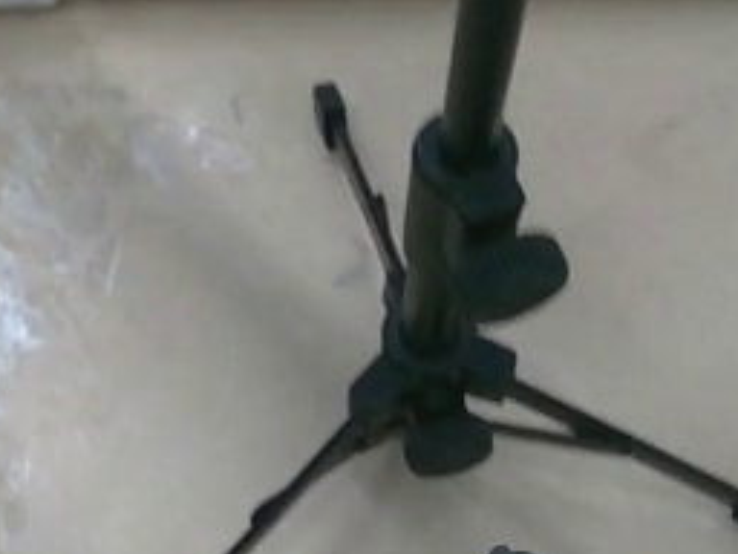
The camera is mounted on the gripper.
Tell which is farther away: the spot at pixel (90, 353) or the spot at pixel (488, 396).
spot at pixel (90, 353)

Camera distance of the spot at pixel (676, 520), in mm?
364

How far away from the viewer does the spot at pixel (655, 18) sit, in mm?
439

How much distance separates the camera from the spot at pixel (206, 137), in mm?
412

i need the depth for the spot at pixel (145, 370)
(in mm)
376

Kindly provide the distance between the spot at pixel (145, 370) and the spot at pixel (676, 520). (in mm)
161

